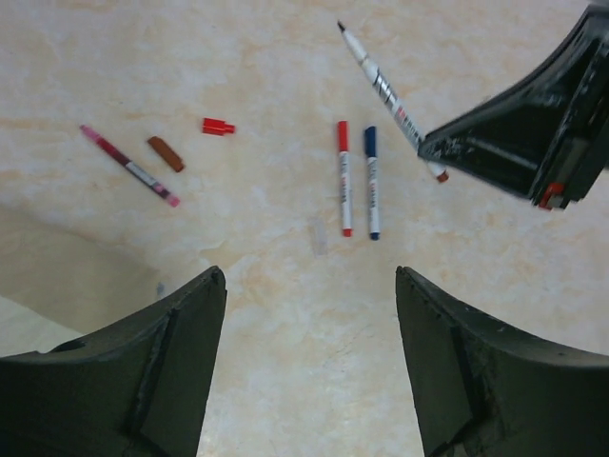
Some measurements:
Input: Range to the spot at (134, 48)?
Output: 39.0 centimetres
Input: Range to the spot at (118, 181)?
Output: 35.4 centimetres
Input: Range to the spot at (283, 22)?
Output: 45.9 centimetres
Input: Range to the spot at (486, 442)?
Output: 7.5 centimetres
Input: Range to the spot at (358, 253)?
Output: 41.6 centimetres
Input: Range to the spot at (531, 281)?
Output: 48.6 centimetres
